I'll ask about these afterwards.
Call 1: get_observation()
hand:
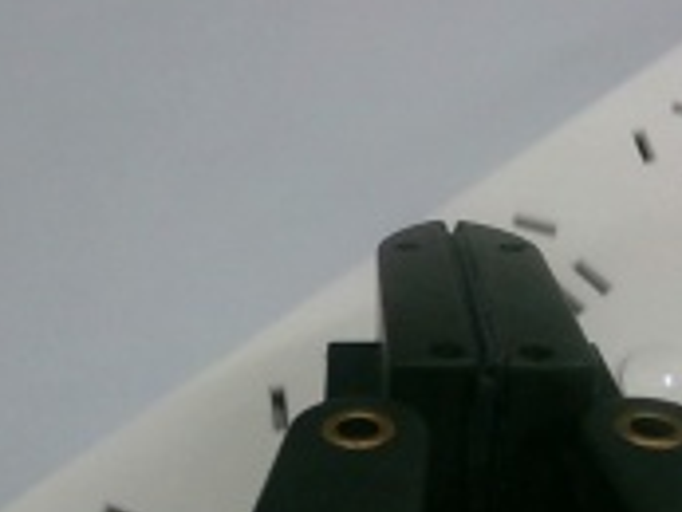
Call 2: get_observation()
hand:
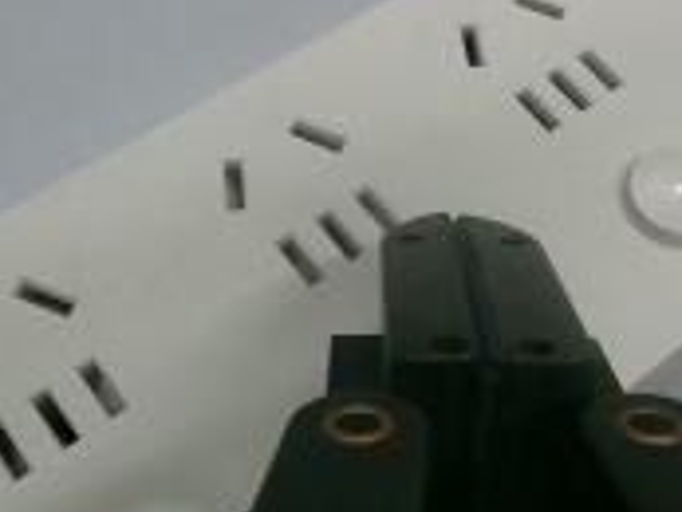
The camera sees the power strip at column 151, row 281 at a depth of 114 millimetres.
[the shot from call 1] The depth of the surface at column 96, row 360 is 183 millimetres.
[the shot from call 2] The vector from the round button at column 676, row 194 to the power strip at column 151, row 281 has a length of 75 millimetres.
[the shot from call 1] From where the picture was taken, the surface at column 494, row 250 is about 107 millimetres away.
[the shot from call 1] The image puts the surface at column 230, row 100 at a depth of 227 millimetres.
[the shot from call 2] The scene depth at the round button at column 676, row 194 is 123 millimetres.
